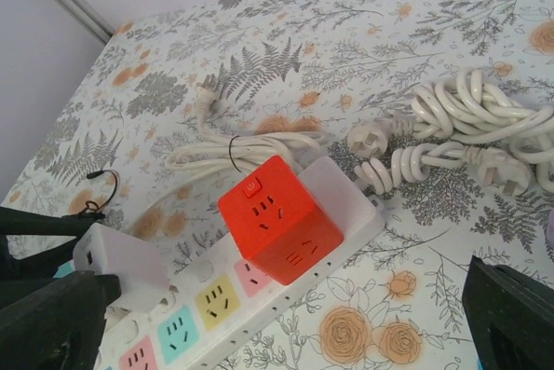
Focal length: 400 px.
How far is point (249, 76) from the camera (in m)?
0.509
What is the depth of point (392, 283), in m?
0.295
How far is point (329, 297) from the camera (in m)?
0.311
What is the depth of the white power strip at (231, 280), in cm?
34.0
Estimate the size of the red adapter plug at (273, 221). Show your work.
Actual span ≈ 8.0 cm
Edge pixels: (241, 181), (310, 267)
Apparent span = √((310 - 241)² + (267 - 181)²) = 110 px
